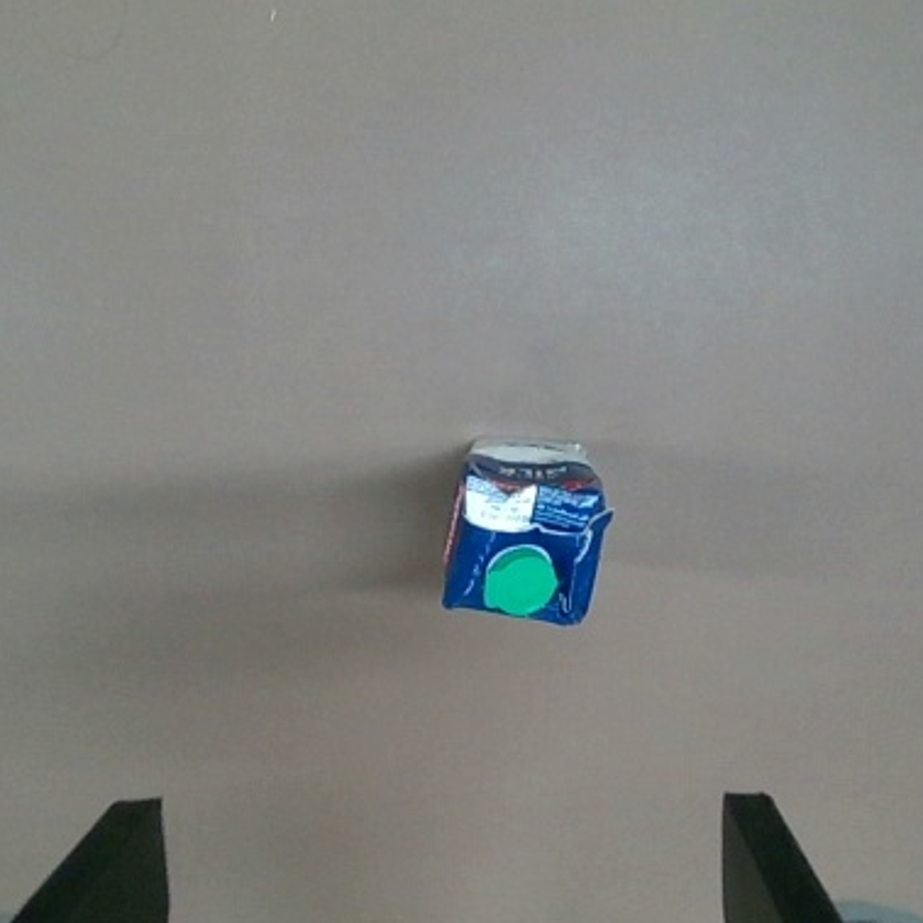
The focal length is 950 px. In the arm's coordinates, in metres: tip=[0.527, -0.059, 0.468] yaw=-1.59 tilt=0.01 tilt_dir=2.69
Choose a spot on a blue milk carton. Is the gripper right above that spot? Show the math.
Blue milk carton: at (531, 518)
Going straight down, the gripper lands at: (479, 524)
Offset right in the image ≈ 0.023 m
Offset up in the image ≈ 0.002 m
Image right, in the arm's axes = (cos(yaw), sin(yaw)) = (cos(-1.59), sin(-1.59)) = (-0.019, -1.000)
Image up, in the arm's axes = (-sin(yaw), cos(yaw)) = (1.000, -0.019)
Move = offset right × image right + offset up × image up = 0.023 × (-0.019, -1.000) + 0.002 × (1.000, -0.019) = (0.002, -0.023) m
Goal = tip + move = (0.527, -0.059) + (0.002, -0.023) = (0.529, -0.082) m
Distance to move = √(0.002² + (-0.023)²) = 0.023 m
Lined up (within 0.02 m)? 0.023 ≥ 0.02, so no
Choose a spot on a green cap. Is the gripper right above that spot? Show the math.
Green cap: at (518, 575)
Going straight down, the gripper lands at: (479, 524)
Offset right in the image ≈ 0.017 m
Offset up in the image ≈ -0.023 m
Image right, in the arm's axes = (cos(yaw), sin(yaw)) = (cos(-1.59), sin(-1.59)) = (-0.019, -1.000)
Image up, in the arm's axes = (-sin(yaw), cos(yaw)) = (1.000, -0.019)
Move = offset right × image right + offset up × image up = 0.017 × (-0.019, -1.000) + (-0.023) × (1.000, -0.019) = (-0.023, -0.017) m
Goal = tip + move = (0.527, -0.059) + (-0.023, -0.017) = (0.504, -0.076) m
Distance to move = √((-0.023)² + (-0.017)²) = 0.029 m
Lined up (within 0.02 m)? 0.029 ≥ 0.02, so no
